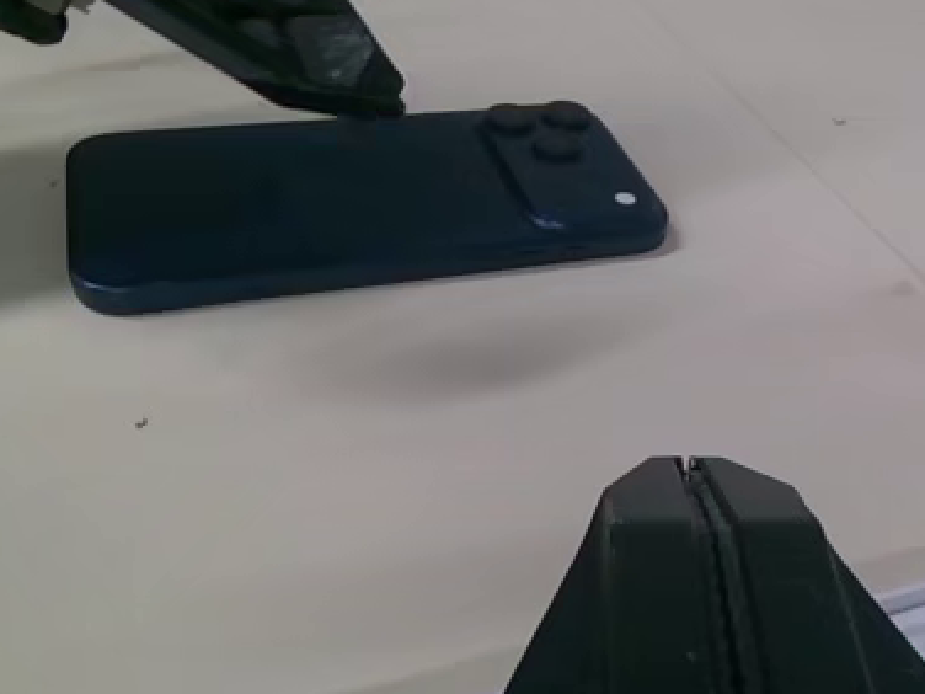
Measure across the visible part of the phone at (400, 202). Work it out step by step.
True span: about 15.9 cm
Edges: (66, 228), (645, 184)
Apparent span = sqrt((645 - 66)^2 + (228 - 184)^2) = 581 px
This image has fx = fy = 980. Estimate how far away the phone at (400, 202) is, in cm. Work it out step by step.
Distance = focal length * true span / apparent span = 980 * 15.9 / 581 = 26.8 cm
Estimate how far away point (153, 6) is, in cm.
18.7
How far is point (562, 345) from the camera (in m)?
0.265
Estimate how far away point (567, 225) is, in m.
0.272
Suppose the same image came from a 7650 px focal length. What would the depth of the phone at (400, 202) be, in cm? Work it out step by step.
Distance = focal length * true span / apparent span = 7650 * 15.9 / 581 = 209.4 cm
